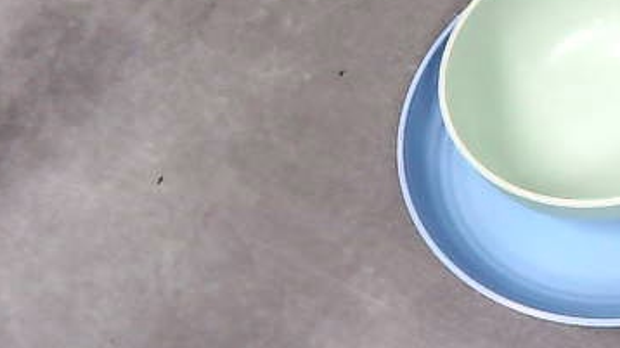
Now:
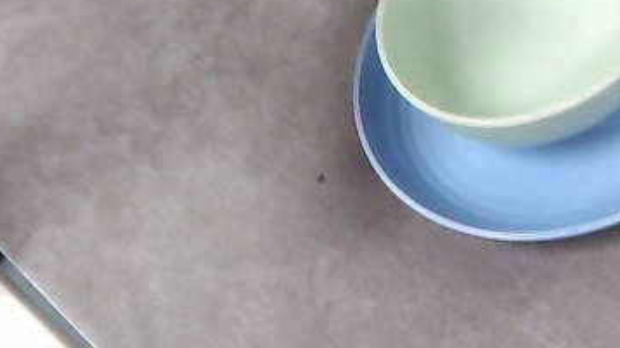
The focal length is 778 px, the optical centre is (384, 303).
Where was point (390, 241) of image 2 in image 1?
[228, 228]
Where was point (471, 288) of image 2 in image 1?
[303, 260]
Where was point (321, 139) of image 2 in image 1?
[157, 144]
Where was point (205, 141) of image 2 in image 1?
[45, 156]
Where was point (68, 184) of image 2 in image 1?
out of view
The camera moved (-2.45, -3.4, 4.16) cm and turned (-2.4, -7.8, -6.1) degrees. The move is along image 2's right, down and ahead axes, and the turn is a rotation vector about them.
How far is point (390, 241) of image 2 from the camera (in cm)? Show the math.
In image 1: (228, 228)
Lens distortion: small
Corrected for the turn = (228, 228) rotated by (2.4, 7.8, 6.1) degrees = (346, 186)
Shift in y = 186 - 241 = -55 px
Pixels from centre = 186 - 303 = -117 px
Depth = (focal length * move down - pixels from centre * move ahead) / shift = (778 * (-3.4) - (-117) * 4.16) / (-55) = (-2645.2 - (-486.72)) / (-55) = -2158.48 / (-55) = 39.2 cm
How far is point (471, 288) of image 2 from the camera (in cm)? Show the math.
In image 1: (303, 260)
Lens distortion: small
Corrected for the turn = (303, 260) rotated by (2.4, 7.8, 6.1) degrees = (416, 225)
Shift in y = 225 - 288 = -63 px
Pixels from centre = 225 - 303 = -78 px
Depth = (focal length * move down - pixels from centre * move ahead) / shift = (778 * (-3.4) - (-78) * 4.16) / (-63) = (-2645.2 - (-324.48)) / (-63) = -2320.72 / (-63) = 36.8 cm
